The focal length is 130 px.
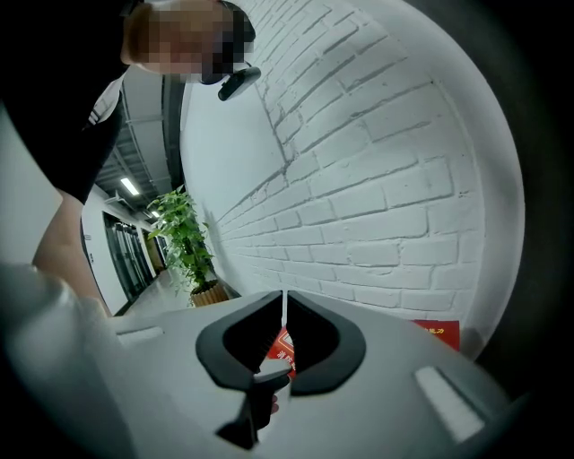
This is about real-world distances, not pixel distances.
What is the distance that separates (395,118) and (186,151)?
2.337 meters

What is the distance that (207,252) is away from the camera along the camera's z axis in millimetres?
1245

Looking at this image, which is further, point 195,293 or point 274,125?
point 195,293

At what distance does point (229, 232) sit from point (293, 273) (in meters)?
0.659

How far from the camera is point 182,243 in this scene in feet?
3.613

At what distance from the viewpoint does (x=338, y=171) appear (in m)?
0.280

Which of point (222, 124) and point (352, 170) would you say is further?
point (222, 124)

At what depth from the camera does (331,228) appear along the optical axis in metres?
0.342

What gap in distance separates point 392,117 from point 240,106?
0.568 metres

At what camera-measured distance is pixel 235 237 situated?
90.1cm

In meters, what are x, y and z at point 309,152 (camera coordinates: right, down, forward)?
(0.055, -0.190, 0.316)

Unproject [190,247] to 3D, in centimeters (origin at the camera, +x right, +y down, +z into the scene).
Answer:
(-97.7, 20.2, 117.9)

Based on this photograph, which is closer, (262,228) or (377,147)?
(377,147)

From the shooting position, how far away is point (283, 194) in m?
0.431

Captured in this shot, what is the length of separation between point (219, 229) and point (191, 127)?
1241mm

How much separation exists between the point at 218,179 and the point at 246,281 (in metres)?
0.817

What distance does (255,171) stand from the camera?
0.501m

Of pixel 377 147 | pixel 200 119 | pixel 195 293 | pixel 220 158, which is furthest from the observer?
pixel 195 293

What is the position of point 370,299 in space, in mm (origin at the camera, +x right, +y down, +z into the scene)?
(226, 197, 311)

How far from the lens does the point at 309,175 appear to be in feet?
1.113

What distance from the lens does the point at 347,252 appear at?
328mm

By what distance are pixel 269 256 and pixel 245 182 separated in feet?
1.193

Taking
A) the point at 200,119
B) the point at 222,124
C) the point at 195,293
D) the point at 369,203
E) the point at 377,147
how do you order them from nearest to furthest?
the point at 377,147 < the point at 369,203 < the point at 222,124 < the point at 200,119 < the point at 195,293
